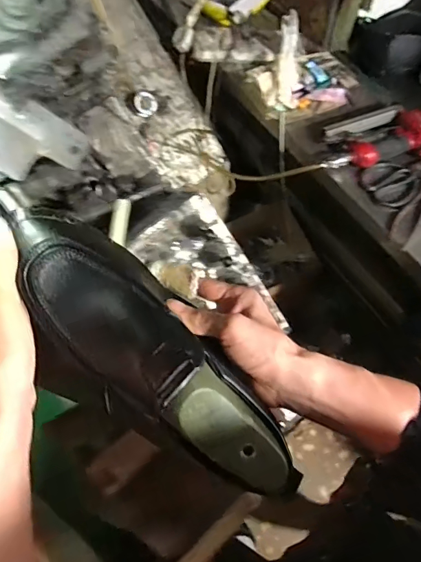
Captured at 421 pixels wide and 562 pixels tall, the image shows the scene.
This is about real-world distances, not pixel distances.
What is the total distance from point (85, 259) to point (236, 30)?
2.628 feet

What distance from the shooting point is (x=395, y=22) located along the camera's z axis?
103.3cm

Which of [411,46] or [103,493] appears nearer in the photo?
[103,493]

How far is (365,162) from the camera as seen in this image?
0.85 meters

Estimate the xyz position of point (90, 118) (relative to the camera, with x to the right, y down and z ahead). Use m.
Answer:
(-0.239, -0.327, 0.882)

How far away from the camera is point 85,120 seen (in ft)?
2.88

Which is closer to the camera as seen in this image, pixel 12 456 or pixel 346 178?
pixel 12 456

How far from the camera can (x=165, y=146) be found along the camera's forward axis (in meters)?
1.03

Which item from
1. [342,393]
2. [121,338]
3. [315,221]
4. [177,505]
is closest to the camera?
[121,338]

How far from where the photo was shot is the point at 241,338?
36.2 centimetres

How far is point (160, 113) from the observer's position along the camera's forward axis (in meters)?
1.01

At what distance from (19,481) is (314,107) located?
34.37 inches

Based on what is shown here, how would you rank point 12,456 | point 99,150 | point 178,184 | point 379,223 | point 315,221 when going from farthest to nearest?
1. point 315,221
2. point 178,184
3. point 99,150
4. point 379,223
5. point 12,456

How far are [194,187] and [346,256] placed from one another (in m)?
0.65

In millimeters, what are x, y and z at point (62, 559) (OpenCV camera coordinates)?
(-205, 389, 608)

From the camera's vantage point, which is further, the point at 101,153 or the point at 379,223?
the point at 101,153

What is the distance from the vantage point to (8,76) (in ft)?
1.42

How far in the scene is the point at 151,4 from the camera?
109.3 cm

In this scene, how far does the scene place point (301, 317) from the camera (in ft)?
5.15

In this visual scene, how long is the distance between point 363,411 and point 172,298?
0.643 ft

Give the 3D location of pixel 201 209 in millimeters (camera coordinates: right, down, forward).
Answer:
(-16, -137, 826)

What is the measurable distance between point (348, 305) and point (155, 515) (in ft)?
4.01

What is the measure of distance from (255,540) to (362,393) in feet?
3.60
